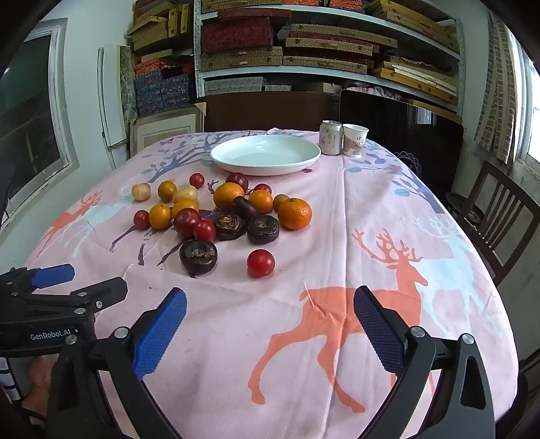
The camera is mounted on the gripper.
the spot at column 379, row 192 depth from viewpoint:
0.352 meters
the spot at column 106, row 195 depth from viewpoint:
0.371 meters
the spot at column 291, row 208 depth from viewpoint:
0.267 meters
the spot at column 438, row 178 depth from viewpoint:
1.080 meters
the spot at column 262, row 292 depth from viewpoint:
0.200 meters
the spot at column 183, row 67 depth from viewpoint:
1.138 meters
